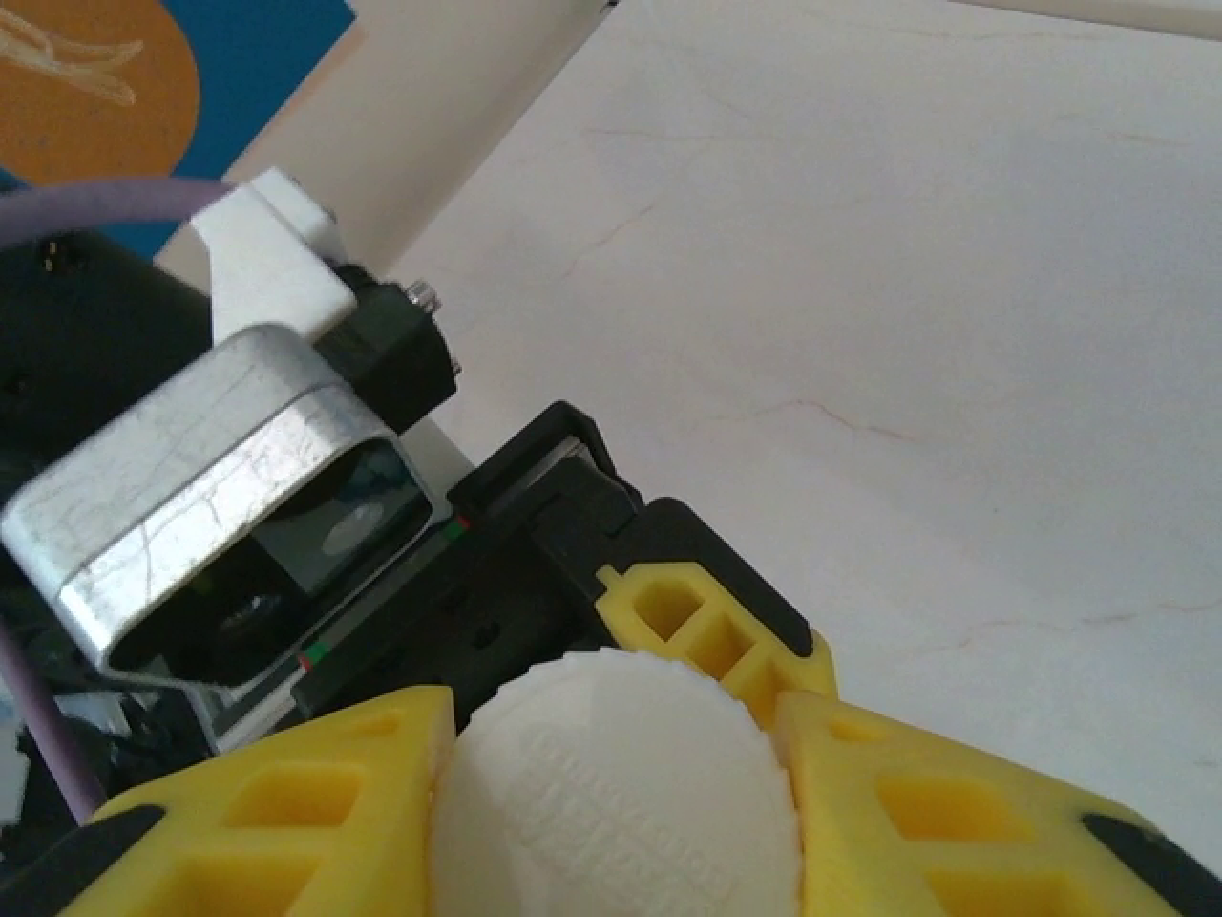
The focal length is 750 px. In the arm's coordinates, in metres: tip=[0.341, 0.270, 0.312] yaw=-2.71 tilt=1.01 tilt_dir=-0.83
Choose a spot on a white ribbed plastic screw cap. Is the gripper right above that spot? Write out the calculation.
White ribbed plastic screw cap: at (613, 788)
Going straight down, the gripper lands at: (618, 727)
Offset right in the picture ~ 0.007 m
Offset up in the picture ~ -0.008 m
Picture right, in the arm's axes = (cos(yaw), sin(yaw)) = (cos(-2.71), sin(-2.71)) = (-0.908, -0.418)
Picture up, in the arm's axes = (-sin(yaw), cos(yaw)) = (0.418, -0.908)
Move = offset right * picture right + offset up * picture up = 0.007 * (-0.908, -0.418) + (-0.008) * (0.418, -0.908) = (-0.010, 0.004) m
Goal = tip + move = (0.341, 0.270) + (-0.010, 0.004) = (0.331, 0.274) m
Distance to move = sqrt((-0.010)**2 + 0.004**2) = 0.011 m
Lined up (within 0.02 m)? 0.011 < 0.02, so yes
